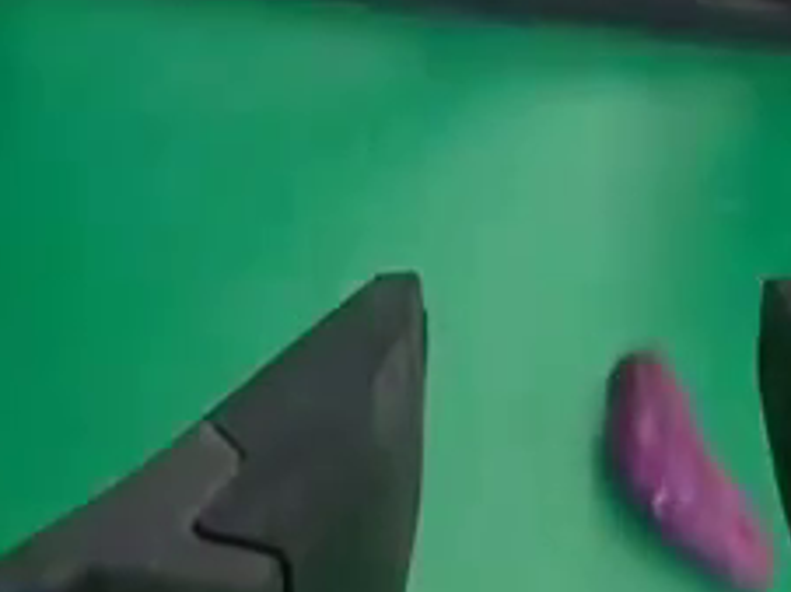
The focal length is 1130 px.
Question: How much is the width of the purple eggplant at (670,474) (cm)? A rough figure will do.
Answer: 2 cm.

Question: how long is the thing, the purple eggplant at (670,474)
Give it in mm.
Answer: 56 mm.

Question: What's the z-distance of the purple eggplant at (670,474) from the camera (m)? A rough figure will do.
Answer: 0.25 m.

